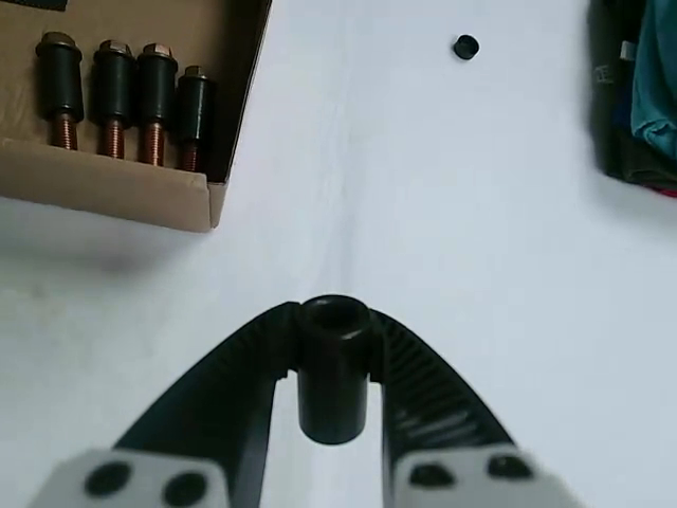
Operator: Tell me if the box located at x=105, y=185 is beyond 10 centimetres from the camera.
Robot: Yes.
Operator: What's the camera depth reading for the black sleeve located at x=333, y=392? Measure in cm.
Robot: 12.7 centimetres.
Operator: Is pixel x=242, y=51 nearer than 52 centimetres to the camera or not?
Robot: Yes.
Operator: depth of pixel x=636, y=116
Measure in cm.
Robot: 31.5 centimetres.
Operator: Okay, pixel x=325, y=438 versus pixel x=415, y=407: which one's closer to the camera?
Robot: Pixel x=415, y=407.
